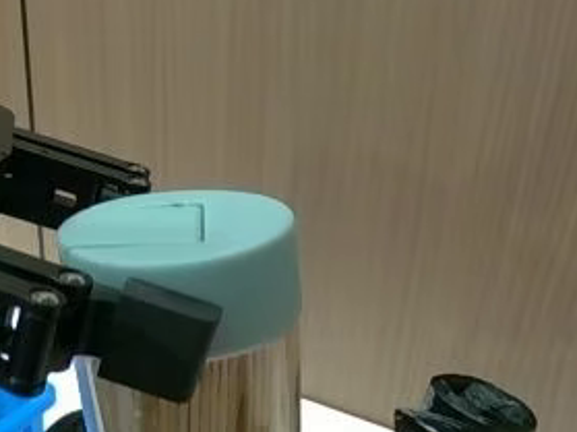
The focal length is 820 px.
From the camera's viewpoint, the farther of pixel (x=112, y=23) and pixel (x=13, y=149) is pixel (x=112, y=23).
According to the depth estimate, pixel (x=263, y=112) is fifty-six centimetres from the camera.
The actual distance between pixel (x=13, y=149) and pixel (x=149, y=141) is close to forty-three centimetres.
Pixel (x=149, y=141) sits sixty-one centimetres from the camera.
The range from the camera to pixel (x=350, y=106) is fifty-three centimetres.
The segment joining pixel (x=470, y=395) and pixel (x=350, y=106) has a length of twenty-three centimetres.
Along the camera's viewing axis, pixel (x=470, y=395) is thirty-five centimetres out.
